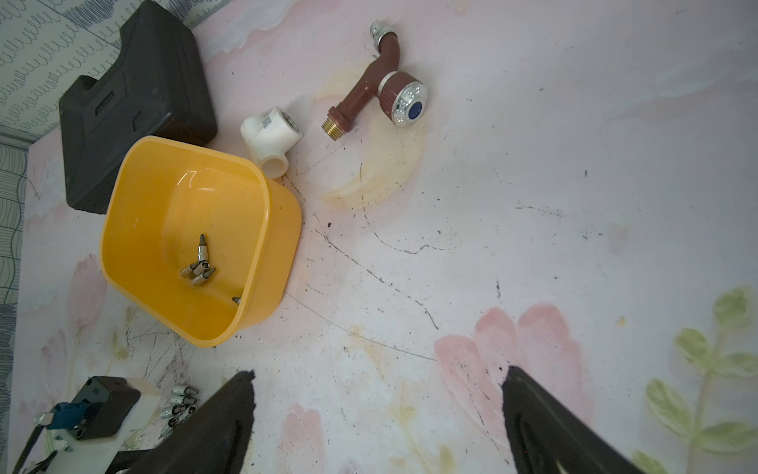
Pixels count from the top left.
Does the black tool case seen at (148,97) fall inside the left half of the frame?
yes

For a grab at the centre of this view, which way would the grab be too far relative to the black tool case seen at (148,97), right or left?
right

